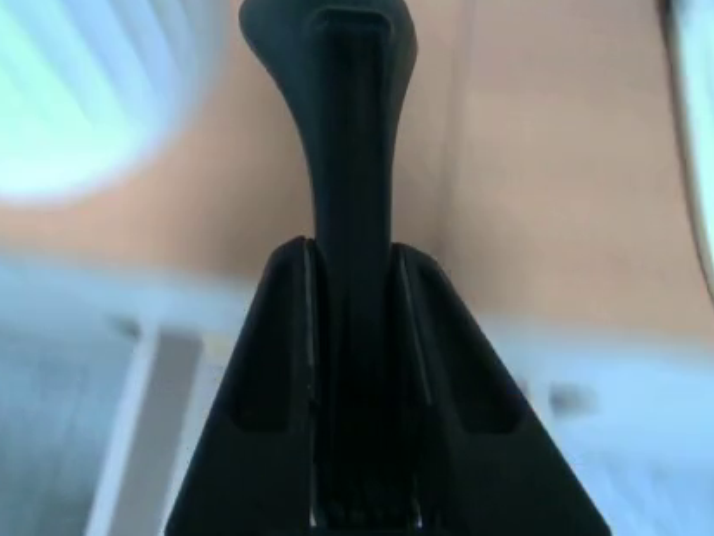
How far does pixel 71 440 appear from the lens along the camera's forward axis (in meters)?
0.920

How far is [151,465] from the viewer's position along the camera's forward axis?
49.6 centimetres

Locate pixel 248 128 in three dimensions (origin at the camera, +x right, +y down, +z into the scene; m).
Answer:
(-0.048, -0.061, 0.244)

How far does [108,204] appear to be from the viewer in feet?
0.750

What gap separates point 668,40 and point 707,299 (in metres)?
0.120

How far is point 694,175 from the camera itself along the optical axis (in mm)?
233

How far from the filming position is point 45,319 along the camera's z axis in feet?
1.584

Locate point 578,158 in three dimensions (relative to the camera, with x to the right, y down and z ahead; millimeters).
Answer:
(91, -46, 243)

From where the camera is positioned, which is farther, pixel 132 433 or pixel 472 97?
pixel 132 433

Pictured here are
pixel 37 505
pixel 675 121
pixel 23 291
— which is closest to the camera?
pixel 675 121

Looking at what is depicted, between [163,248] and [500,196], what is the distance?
0.139m

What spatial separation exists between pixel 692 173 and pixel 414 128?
0.111 metres

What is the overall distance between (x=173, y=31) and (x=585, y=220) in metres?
0.178

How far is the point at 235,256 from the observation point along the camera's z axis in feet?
0.735

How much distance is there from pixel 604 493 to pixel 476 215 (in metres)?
0.828

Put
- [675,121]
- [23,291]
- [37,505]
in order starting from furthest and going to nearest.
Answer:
[37,505], [23,291], [675,121]

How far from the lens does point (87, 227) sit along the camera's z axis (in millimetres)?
225

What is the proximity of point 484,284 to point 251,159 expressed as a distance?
4.29 inches

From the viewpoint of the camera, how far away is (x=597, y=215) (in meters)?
0.234

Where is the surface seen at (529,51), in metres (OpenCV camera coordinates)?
(0.078, -0.099, 0.264)

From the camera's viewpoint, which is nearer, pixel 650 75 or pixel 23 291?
pixel 650 75

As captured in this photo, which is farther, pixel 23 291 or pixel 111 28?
pixel 23 291

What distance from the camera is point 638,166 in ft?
0.792
